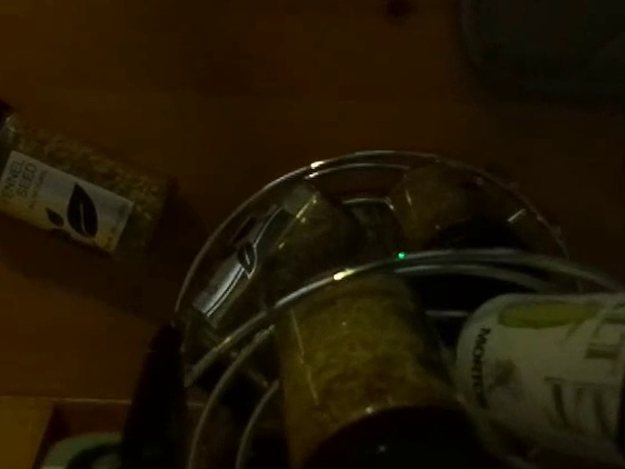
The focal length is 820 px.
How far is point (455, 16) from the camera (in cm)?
34.5
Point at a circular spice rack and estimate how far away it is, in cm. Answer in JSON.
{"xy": [355, 176], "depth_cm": 36.9}
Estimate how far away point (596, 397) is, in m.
0.17
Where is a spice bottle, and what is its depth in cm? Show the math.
Location: (19, 170)
Edges: (35, 224), (69, 140)
Apparent size = √((69 - 35)² + (224 - 140)²) = 91 px
Physical size ≈ 3.8 cm
Depth = focal length · physical size / apparent size = 820 · 3.8 / 91 = 34.2 cm
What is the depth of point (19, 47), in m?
0.35
